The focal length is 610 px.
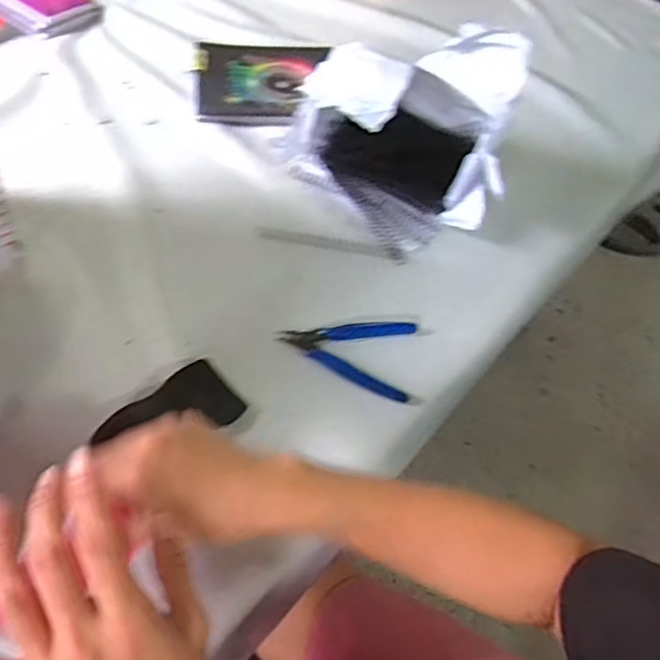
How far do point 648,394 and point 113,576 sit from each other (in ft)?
5.184

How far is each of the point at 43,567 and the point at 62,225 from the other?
1.316ft

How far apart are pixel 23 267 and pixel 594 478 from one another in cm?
128.3

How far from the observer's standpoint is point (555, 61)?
3.163 ft

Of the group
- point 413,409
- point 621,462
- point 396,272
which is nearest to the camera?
point 413,409

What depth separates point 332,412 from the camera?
487 millimetres

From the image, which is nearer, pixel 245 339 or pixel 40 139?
pixel 245 339

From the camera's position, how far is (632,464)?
143.7 cm

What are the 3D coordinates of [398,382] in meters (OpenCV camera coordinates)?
(0.057, 0.045, 0.519)

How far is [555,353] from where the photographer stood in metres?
1.583

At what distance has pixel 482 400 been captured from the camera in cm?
140.3

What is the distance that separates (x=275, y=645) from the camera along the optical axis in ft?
2.035

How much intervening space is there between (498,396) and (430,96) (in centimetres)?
89.6

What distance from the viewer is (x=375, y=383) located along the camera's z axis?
1.673 ft

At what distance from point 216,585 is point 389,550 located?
12.5 cm

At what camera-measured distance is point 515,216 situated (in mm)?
678

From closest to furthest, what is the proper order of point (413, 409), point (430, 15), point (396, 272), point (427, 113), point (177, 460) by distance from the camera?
point (177, 460)
point (413, 409)
point (396, 272)
point (427, 113)
point (430, 15)

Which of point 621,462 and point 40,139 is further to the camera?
point 621,462

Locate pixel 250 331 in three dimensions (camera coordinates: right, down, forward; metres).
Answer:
(-0.071, 0.001, 0.537)

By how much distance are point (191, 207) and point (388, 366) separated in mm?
268

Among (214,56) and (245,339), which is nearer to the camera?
(245,339)

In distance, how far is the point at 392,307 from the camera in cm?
58.1

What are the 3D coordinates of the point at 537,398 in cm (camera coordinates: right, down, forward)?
(49.5, 16.5, 147.9)
